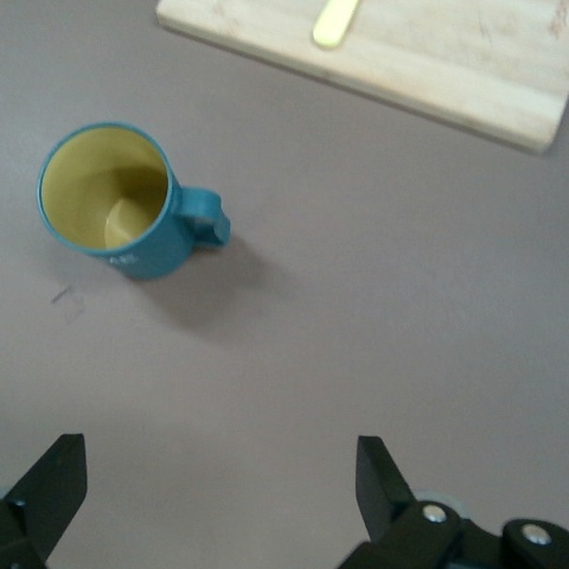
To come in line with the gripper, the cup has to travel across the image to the right.
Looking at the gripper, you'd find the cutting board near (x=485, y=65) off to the right in this shot.
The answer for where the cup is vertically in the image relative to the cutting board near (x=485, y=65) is down.
